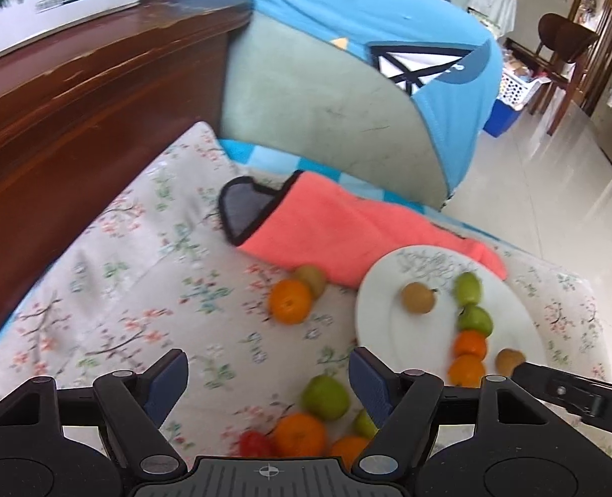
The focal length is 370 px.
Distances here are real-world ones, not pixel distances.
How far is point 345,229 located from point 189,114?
20.8 cm

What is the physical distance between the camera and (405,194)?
0.466m

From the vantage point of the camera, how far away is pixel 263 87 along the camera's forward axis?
1.415 feet

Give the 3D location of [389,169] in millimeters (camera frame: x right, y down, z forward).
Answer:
(104, -98, 451)

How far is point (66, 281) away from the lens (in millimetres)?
228

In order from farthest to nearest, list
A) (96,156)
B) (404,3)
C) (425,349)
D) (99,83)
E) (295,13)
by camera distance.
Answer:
(295,13), (404,3), (425,349), (96,156), (99,83)

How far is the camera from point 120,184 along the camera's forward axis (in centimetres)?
29.9

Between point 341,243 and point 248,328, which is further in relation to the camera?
point 341,243

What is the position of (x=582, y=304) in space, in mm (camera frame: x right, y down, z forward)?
(374, 68, 399)

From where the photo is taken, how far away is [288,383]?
252 millimetres

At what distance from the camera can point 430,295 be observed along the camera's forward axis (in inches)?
11.88

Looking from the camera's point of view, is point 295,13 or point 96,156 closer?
point 96,156

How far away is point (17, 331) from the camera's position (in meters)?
0.190

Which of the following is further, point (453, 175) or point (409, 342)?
point (453, 175)

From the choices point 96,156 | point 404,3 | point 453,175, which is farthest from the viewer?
point 453,175

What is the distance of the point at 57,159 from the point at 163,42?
12.3 centimetres

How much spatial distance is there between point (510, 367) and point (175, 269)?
29.7 cm

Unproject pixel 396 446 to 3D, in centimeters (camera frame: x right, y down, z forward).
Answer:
(1.8, 3.8, 6.4)

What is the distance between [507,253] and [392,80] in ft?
0.827

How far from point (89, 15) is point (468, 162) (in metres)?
0.429

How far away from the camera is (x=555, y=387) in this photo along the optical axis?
0.170 m

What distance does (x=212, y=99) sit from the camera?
41.2 centimetres
